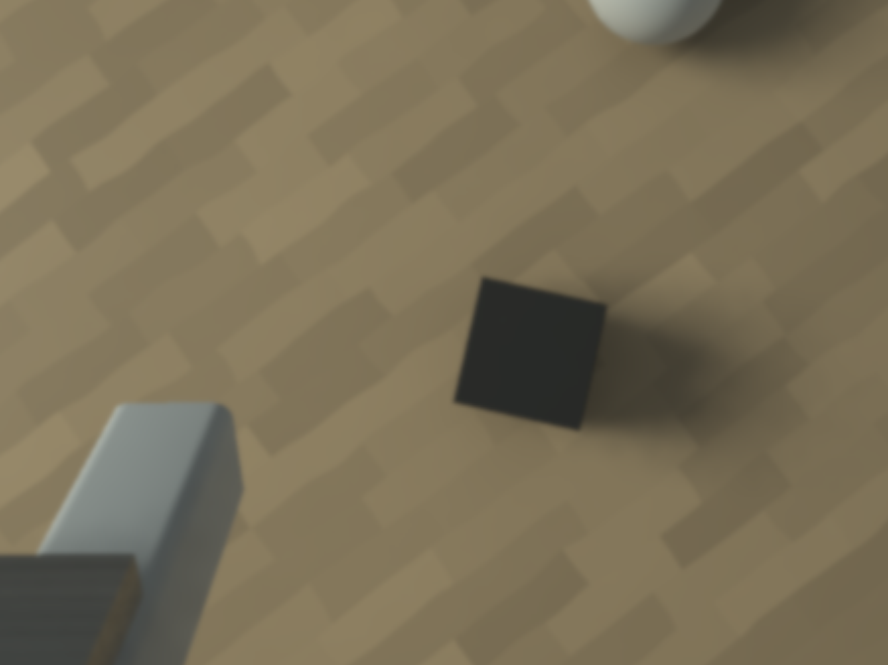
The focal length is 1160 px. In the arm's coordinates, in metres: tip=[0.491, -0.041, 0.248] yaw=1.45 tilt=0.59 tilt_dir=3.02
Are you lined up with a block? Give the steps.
Block: at (530, 353)
Where the gripper would land: (548, 413)
Gap right in the picture ≈ -0.005 m
Gap up in the picture ≈ 0.018 m
Picture right, in the arm's axes = (cos(yaw), sin(yaw)) = (cos(1.45), sin(1.45)) = (0.121, 0.993)
Picture up, in the arm's axes = (-sin(yaw), cos(yaw)) = (-0.993, 0.121)
Move = gap right · picture right + gap up · picture up = -0.005 · (0.121, 0.993) + 0.018 · (-0.993, 0.121) = (-0.018, -0.003) m
Goal = tip + move = (0.491, -0.041) + (-0.018, -0.003) = (0.473, -0.044) m
Length of the move = √((-0.018)² + (-0.003)²) = 0.018 m
Lined up (within 0.02 m)? 0.018 < 0.02, so yes
